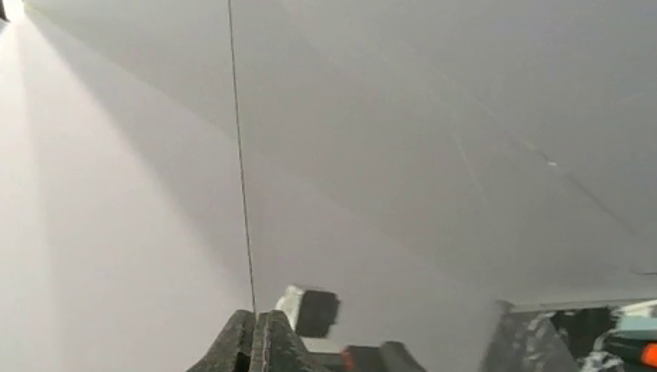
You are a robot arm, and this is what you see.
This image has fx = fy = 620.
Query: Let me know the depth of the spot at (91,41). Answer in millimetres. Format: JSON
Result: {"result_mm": 963}
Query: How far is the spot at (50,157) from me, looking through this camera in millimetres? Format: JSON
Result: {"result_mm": 904}
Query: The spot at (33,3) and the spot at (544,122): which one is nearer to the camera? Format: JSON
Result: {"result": "spot at (544,122)"}
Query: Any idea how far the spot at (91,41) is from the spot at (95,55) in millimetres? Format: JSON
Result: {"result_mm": 22}
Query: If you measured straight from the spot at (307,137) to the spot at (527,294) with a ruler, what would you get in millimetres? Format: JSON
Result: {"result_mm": 443}
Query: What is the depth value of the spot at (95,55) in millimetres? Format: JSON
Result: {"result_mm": 970}
